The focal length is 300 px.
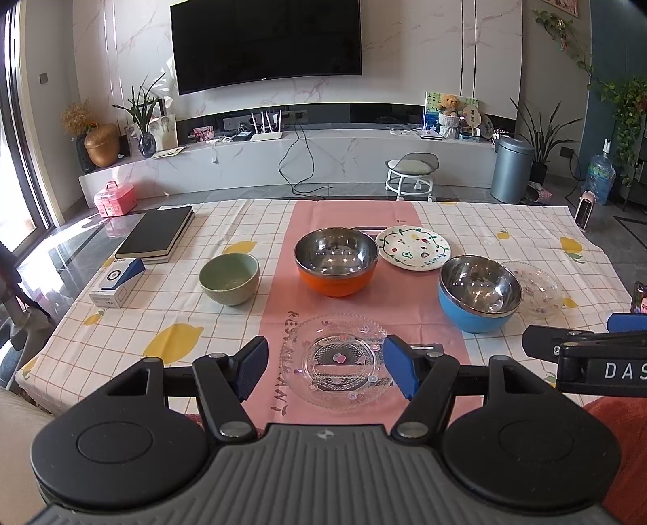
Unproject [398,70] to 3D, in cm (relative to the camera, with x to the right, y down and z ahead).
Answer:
(48.5, -129.9, 160.5)

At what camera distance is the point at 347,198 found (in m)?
1.722

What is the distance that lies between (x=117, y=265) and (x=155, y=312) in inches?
6.67

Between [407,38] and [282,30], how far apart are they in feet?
2.601

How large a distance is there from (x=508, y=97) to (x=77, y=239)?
3.277 meters

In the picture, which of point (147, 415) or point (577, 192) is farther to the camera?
point (577, 192)

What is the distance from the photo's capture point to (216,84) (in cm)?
160.8

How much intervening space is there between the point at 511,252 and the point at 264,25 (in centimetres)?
183.4

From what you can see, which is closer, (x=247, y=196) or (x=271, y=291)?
(x=271, y=291)

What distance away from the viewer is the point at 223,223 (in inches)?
27.16

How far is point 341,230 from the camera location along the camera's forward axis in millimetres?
503

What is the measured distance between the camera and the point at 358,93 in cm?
173.4

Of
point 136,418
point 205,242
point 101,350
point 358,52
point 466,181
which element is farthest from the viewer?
point 466,181

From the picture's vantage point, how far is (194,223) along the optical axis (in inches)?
27.39

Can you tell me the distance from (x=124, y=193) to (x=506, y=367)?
2.285m

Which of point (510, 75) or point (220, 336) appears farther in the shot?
point (510, 75)

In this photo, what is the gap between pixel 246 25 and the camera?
1.354m

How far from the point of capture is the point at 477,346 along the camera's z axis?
0.382m

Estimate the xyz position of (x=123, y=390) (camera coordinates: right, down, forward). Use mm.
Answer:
(-60, 36, 70)

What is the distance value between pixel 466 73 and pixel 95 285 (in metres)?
2.260

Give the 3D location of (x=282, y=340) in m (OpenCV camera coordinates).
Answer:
(-0.059, 0.098, 0.410)

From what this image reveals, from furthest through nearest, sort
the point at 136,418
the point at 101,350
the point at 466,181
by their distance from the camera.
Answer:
the point at 466,181 > the point at 101,350 > the point at 136,418

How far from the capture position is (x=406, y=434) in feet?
0.188
